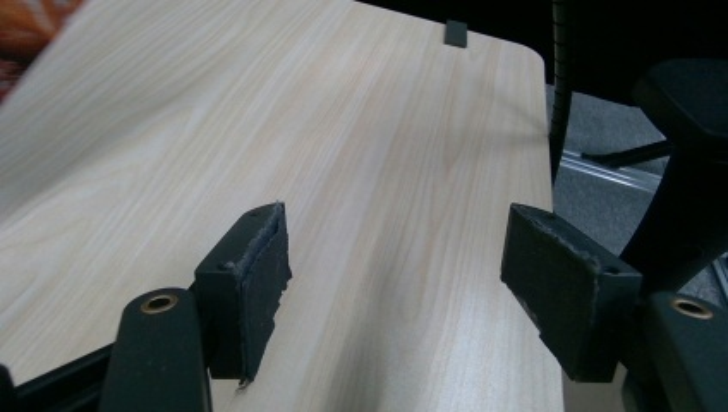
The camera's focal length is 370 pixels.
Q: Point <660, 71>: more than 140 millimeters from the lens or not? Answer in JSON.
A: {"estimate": true}
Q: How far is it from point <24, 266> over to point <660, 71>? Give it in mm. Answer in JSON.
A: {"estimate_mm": 375}
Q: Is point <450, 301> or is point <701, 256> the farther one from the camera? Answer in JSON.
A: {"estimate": "point <701, 256>"}
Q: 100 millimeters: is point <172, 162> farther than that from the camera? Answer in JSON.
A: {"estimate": true}
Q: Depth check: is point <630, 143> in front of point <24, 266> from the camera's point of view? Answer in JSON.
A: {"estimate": false}
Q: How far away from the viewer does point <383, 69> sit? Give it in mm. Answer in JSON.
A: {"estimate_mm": 294}
